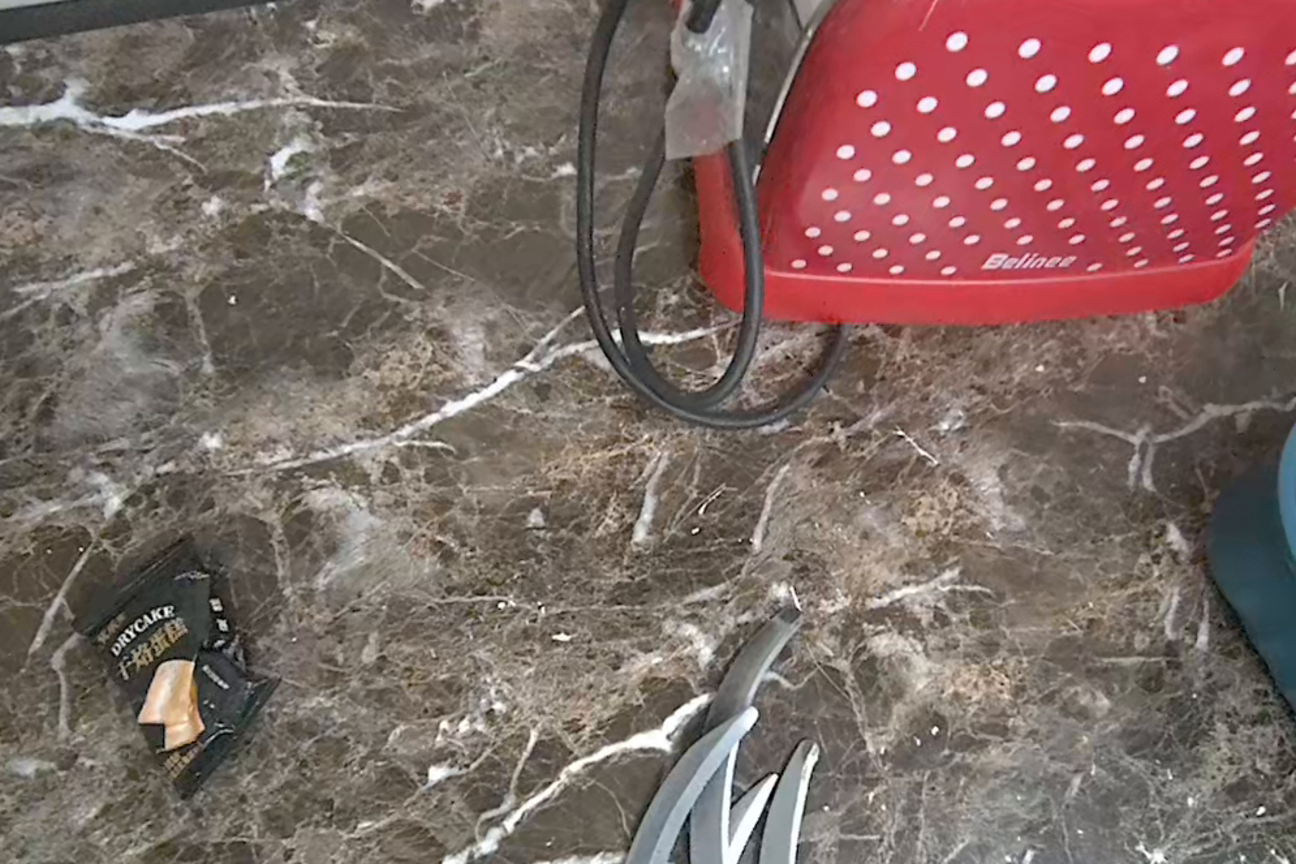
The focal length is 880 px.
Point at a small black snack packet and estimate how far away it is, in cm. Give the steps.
Position in the image: (166, 636)
Edges: (131, 574), (234, 749)
Size in the image = sqrt((234 - 131)**2 + (749 - 574)**2) = 203 px
Real size ~ 7.8 cm
Depth = focal length * real size / size in the image = 880 * 7.8 / 203 = 33.8 cm
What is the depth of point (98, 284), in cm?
38.1
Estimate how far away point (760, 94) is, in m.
0.323
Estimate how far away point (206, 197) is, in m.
0.398
